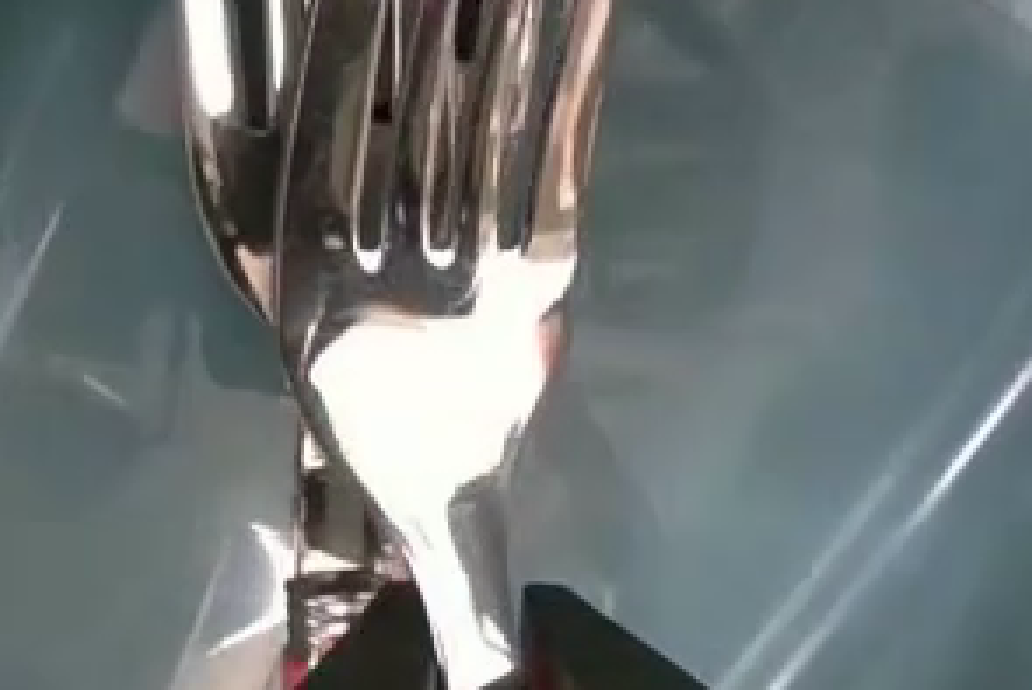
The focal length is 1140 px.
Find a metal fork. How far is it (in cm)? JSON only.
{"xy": [446, 110], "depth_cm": 9.1}
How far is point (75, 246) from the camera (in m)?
0.12
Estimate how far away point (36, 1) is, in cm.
11.1
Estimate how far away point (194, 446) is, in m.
0.13
